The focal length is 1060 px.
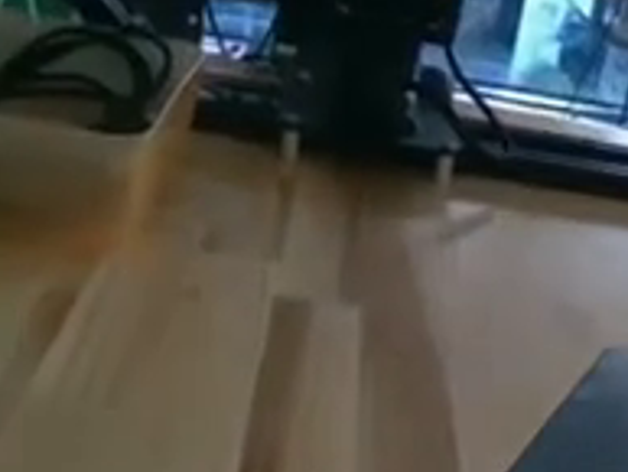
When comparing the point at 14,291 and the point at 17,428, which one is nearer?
the point at 17,428

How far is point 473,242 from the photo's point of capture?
0.653 metres

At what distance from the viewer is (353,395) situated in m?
0.483

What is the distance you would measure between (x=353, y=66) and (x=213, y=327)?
0.279 m

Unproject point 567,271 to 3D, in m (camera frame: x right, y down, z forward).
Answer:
(0.156, 0.022, 0.632)

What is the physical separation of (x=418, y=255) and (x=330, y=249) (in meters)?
0.052

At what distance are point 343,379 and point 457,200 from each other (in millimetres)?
252

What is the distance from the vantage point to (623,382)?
9.1 centimetres

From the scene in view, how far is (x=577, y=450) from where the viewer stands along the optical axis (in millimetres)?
78

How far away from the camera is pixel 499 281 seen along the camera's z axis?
0.610m

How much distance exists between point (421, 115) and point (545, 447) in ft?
2.335

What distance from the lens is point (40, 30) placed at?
70.8cm

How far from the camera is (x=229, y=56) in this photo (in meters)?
0.909

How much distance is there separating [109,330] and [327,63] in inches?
12.13

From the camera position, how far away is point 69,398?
1.504ft

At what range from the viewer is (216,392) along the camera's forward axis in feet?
1.557

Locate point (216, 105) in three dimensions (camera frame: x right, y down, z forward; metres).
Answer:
(-0.063, -0.091, 0.767)

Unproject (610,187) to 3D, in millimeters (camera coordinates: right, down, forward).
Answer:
(221, -36, 762)

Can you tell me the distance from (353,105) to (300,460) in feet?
1.192
